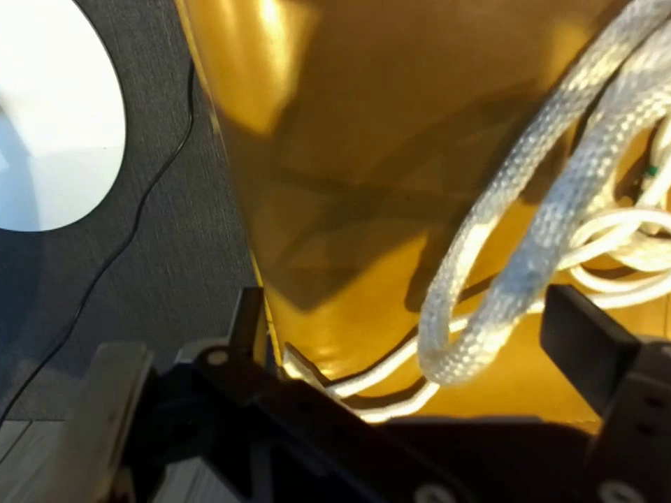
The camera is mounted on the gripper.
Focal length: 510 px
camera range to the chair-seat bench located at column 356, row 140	231 mm.
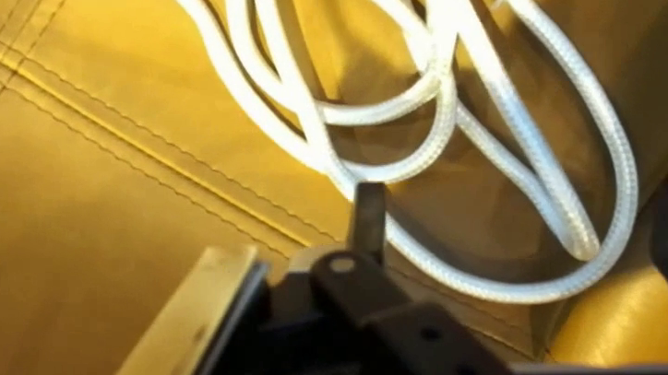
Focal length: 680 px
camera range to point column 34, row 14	235 mm.
